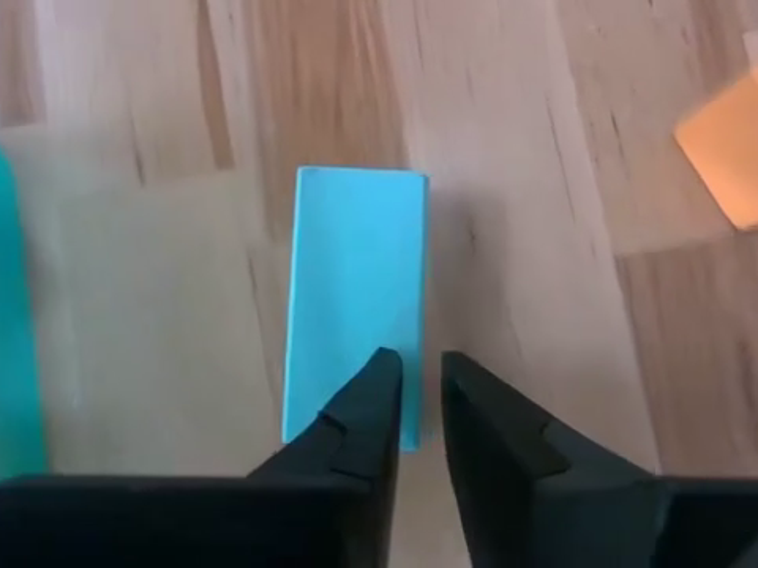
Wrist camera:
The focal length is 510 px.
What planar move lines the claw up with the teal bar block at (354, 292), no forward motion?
left by 1.5 cm; up by 2.1 cm
